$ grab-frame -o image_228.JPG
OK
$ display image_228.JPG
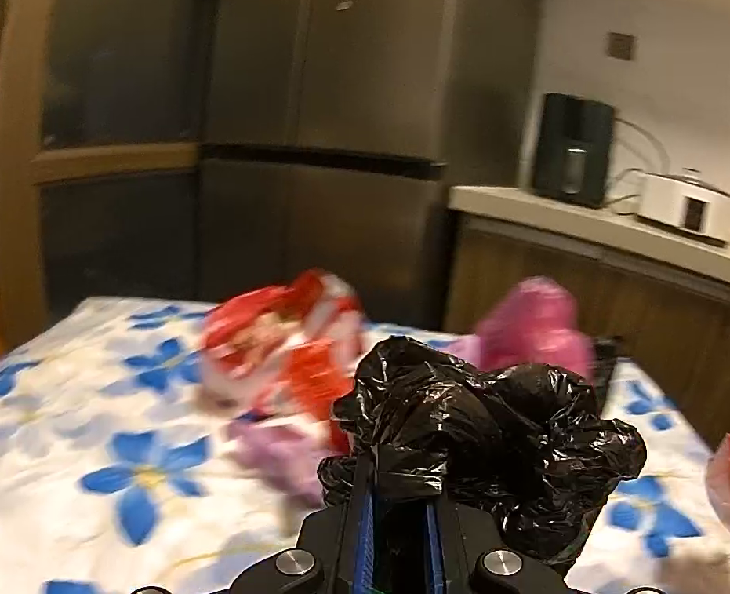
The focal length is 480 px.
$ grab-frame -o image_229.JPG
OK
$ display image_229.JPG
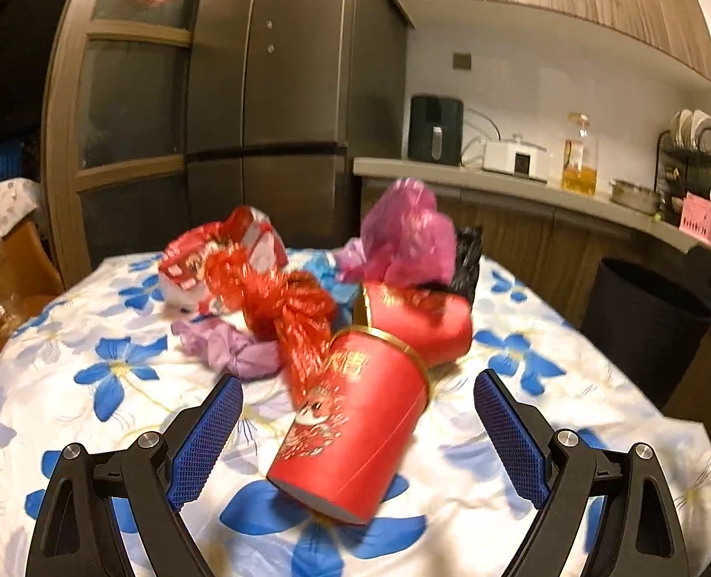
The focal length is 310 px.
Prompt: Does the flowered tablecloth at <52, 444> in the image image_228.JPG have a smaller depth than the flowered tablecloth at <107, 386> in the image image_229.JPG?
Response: No.

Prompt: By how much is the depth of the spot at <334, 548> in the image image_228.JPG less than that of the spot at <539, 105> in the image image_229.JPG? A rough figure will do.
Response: 0.96 metres.

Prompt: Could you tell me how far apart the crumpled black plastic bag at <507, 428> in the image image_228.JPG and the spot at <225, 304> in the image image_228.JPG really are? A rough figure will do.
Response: 0.33 metres.

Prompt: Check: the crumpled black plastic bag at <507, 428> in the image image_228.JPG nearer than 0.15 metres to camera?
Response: Yes.

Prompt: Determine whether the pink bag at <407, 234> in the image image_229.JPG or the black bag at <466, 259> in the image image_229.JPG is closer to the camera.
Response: The pink bag.

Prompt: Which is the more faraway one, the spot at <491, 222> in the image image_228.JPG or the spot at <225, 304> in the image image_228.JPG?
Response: The spot at <491, 222> in the image image_228.JPG.

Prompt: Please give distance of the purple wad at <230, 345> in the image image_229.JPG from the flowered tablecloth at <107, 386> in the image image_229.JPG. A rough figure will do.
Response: 0.12 metres.

